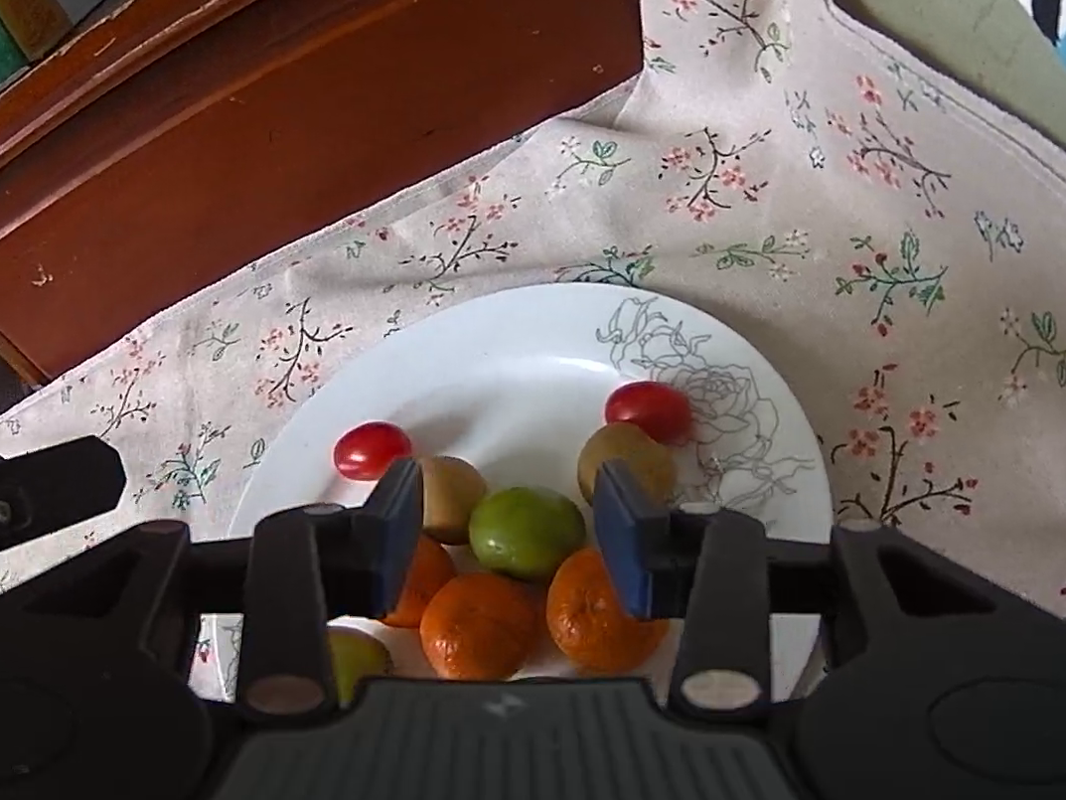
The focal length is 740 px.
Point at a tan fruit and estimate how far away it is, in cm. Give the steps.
Position in the image: (453, 488)
Endpoints: (451, 456), (457, 544)
Apparent size = sqrt((457 - 451)^2 + (544 - 456)^2) = 88 px
Real size: about 2.7 cm
Distance = focal length * real size / apparent size = 740 * 2.7 / 88 = 22.7 cm
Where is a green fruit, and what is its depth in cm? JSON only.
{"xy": [520, 529], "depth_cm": 20.0}
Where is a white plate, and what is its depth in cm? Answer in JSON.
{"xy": [503, 381], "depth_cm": 27.3}
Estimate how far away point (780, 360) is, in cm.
23.4
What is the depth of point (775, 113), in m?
0.294
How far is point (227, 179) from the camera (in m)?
0.346
